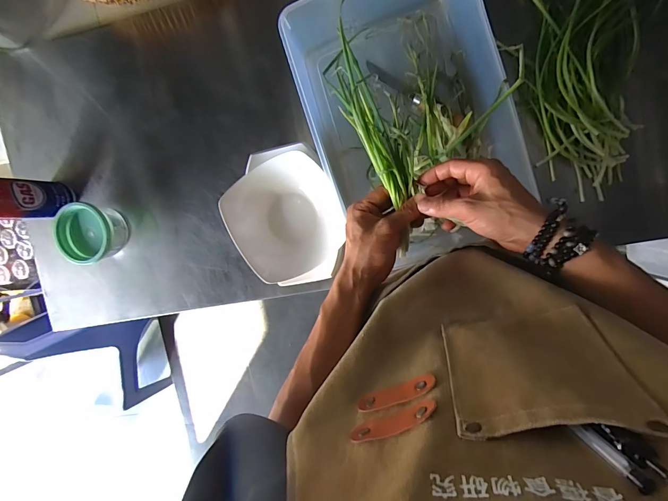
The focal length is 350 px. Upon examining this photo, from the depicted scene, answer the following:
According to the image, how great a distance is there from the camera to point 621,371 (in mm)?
217

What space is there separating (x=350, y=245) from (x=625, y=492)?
0.298m

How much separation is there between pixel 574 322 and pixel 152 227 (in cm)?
63.8

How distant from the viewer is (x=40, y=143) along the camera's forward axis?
25.44 inches

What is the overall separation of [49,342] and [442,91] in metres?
1.331

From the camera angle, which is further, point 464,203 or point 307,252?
point 307,252

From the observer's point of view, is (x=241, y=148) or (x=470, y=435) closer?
(x=470, y=435)

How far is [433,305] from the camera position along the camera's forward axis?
331 mm

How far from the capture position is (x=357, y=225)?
41.1 cm

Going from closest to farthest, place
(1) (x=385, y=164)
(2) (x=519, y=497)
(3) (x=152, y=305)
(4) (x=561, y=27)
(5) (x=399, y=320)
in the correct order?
(2) (x=519, y=497) < (5) (x=399, y=320) < (1) (x=385, y=164) < (4) (x=561, y=27) < (3) (x=152, y=305)

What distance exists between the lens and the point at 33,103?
24.97 inches

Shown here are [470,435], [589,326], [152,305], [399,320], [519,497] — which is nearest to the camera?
[519,497]

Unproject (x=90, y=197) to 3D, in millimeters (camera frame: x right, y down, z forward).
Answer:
(-445, -96, 636)

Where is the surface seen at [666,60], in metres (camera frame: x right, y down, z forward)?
(0.828, -0.473, 0.870)

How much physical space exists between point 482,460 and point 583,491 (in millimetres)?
44

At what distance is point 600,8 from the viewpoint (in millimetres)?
469

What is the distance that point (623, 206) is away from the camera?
1198mm

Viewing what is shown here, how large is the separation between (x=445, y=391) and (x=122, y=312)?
61.2 cm

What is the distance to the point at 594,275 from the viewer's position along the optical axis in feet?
1.009

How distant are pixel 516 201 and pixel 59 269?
29.31 inches

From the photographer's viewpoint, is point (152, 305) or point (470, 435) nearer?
point (470, 435)

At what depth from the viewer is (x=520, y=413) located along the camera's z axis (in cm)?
19.9

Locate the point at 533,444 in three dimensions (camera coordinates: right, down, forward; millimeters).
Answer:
(110, 107, 193)
